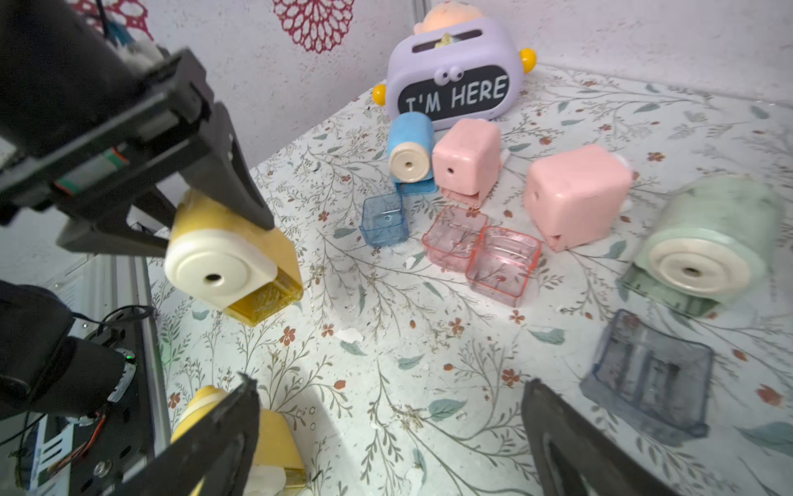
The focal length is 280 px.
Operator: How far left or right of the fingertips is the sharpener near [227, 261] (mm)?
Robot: left: 98 millimeters
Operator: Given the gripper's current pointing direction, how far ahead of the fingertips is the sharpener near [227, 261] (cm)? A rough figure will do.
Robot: ~8 centimeters
